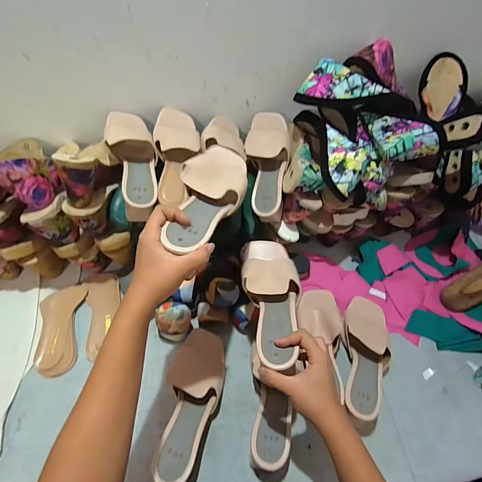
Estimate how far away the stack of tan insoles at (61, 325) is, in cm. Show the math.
Edge pixels: (66, 287), (51, 377)
Real size: about 17.0 cm
Apparent size = sqrt((66 - 51)^2 + (377 - 287)^2) = 91 px
Focal length: about 320 px
Depth = focal length * real size / apparent size = 320 * 17.0 / 91 = 59.8 cm
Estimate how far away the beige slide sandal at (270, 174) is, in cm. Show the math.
Edge pixels: (267, 111), (267, 223)
Real size: about 22.7 cm
Apparent size = 223 - 111 = 112 px
Depth = focal length * real size / apparent size = 320 * 22.7 / 112 = 64.9 cm
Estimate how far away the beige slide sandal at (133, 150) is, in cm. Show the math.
Edge pixels: (117, 111), (151, 206)
Real size: about 18.1 cm
Apparent size = sqrt((151 - 117)^2 + (206 - 111)^2) = 101 px
Depth = focal length * real size / apparent size = 320 * 18.1 / 101 = 57.3 cm
